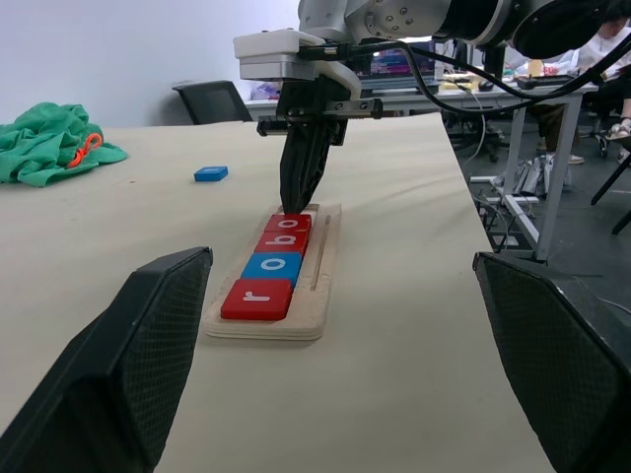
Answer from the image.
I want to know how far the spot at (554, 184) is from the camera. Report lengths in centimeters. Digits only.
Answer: 136.4
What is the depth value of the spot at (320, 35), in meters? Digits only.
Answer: 0.272
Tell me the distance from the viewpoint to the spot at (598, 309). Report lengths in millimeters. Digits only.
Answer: 64
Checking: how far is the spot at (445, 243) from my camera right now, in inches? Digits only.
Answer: 10.5
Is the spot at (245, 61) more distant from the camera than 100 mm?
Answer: yep
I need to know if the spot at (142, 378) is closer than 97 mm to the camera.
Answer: yep
